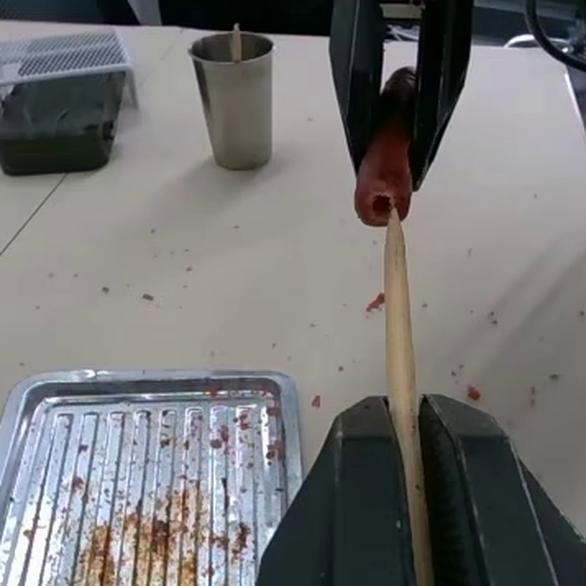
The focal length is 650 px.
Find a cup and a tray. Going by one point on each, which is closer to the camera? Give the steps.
Cup: pixel (233, 87), depth ≈ 45.4 cm
Tray: pixel (135, 498), depth ≈ 28.5 cm
Comparison: 28.5 < 45.4
Closer: tray
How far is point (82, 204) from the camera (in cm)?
46.2
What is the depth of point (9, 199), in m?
0.467
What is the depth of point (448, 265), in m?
0.410
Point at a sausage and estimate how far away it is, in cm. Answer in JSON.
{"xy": [383, 179], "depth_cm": 15.5}
